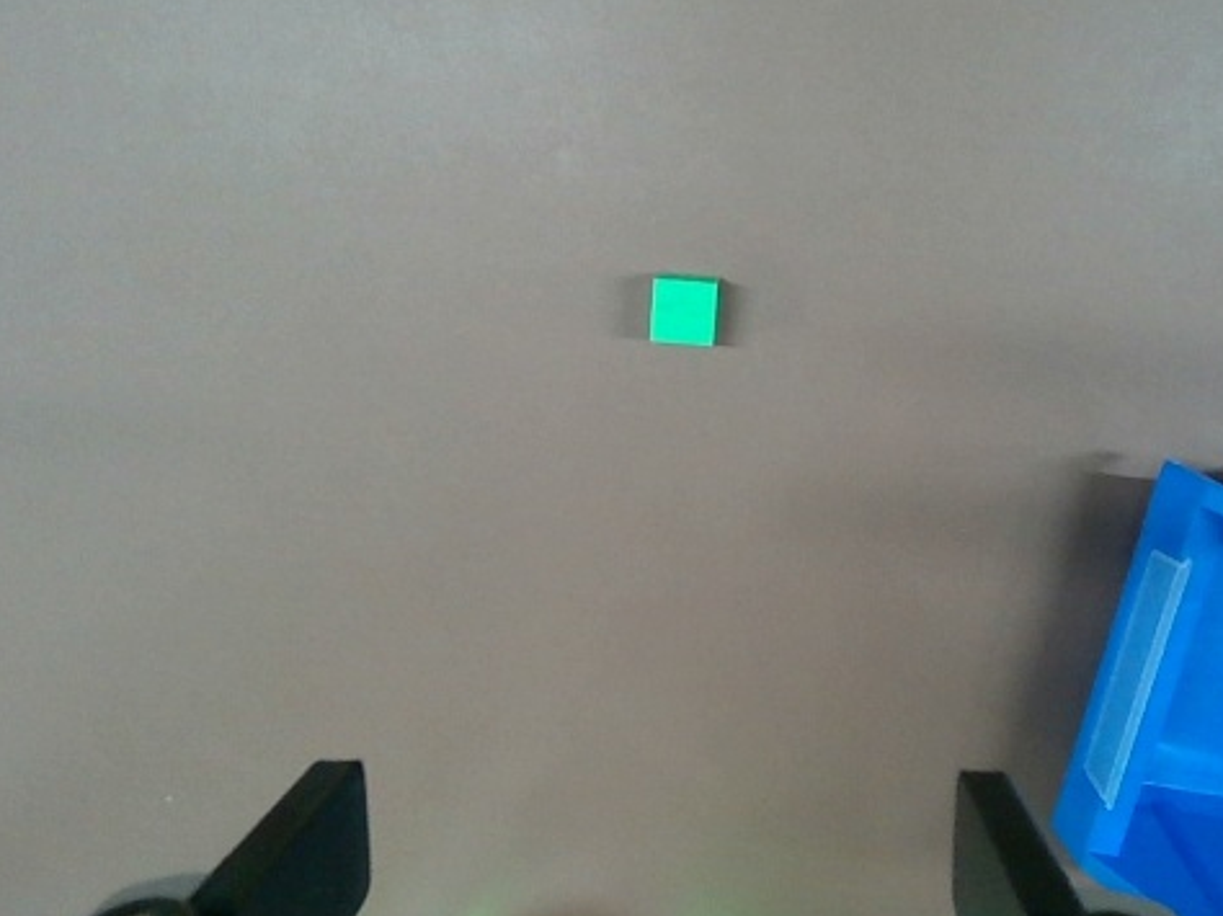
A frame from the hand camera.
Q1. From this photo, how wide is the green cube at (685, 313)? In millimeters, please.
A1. 37 mm, roughly.

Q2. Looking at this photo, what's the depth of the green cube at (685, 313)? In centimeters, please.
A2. It's about 55.5 cm away.

